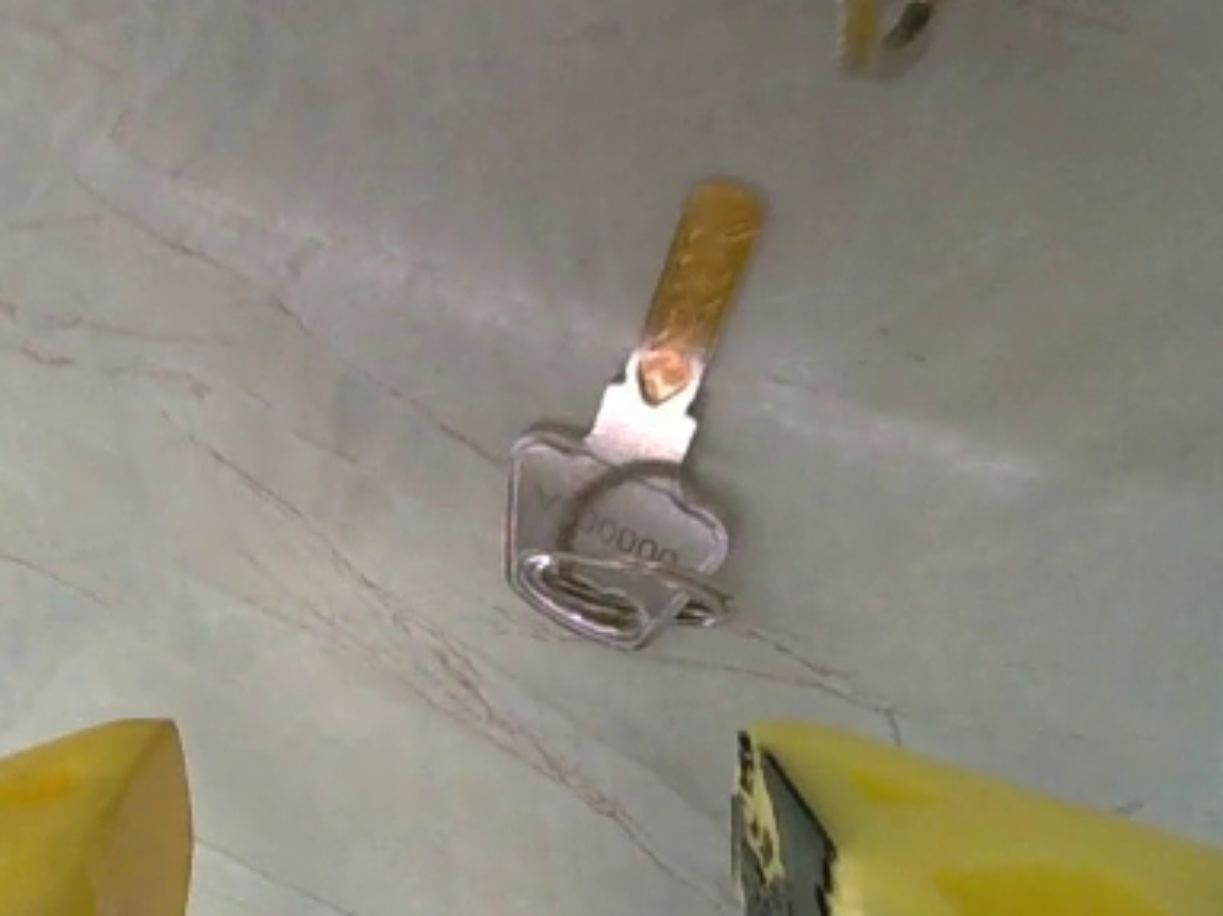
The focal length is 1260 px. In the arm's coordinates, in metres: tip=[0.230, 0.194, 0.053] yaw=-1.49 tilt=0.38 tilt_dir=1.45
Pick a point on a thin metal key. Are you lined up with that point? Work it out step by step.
Thin metal key: pixel (614, 540)
Where the gripper would land: (609, 499)
Error right in the image ≈ 0.001 m
Error up in the image ≈ -0.005 m
Image right, in the arm's axes = (cos(yaw), sin(yaw)) = (cos(-1.49), sin(-1.49)) = (0.081, -0.997)
Image up, in the arm's axes = (-sin(yaw), cos(yaw)) = (0.997, 0.081)
Move = error right × image right + error up × image up = 0.001 × (0.081, -0.997) + (-0.005) × (0.997, 0.081) = (-0.005, -0.001) m
Goal = tip + move = (0.230, 0.194) + (-0.005, -0.001) = (0.225, 0.193) m
Length of the move = √((-0.005)² + (-0.001)²) = 0.005 m
Lined up (within 0.02 m)? 0.005 < 0.02, so yes
